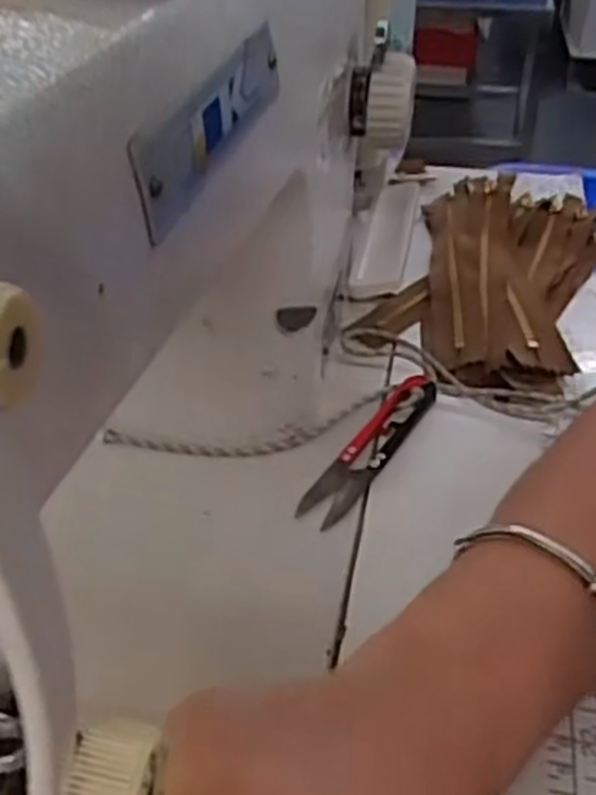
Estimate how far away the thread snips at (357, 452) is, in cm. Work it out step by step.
Edges: (418, 375), (299, 518)
Real span ≈ 8.6 cm
Apparent span = sqrt((418 - 299)^2 + (518 - 375)^2) = 186 px
Focal length ≈ 890 px
Depth = focal length * real span / apparent span = 890 * 8.6 / 186 = 41.2 cm
